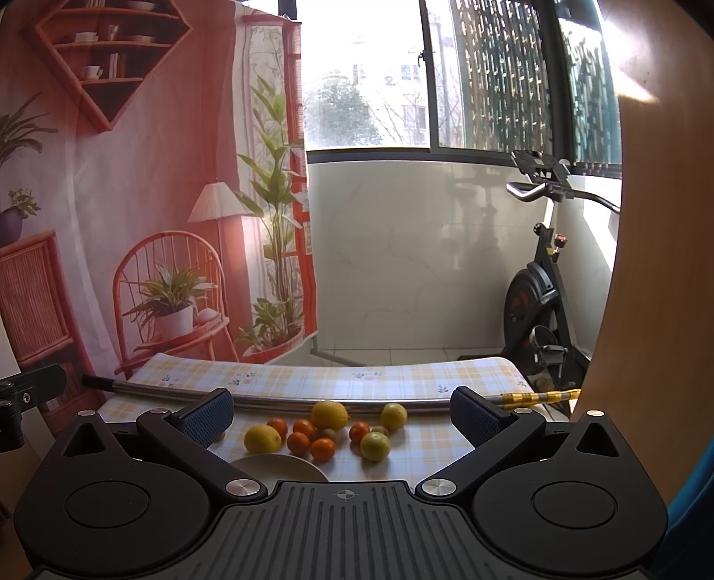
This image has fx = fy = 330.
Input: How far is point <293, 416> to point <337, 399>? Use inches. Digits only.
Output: 3.5
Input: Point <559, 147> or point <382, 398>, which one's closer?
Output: point <382, 398>
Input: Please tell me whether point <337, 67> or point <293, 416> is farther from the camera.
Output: point <337, 67>
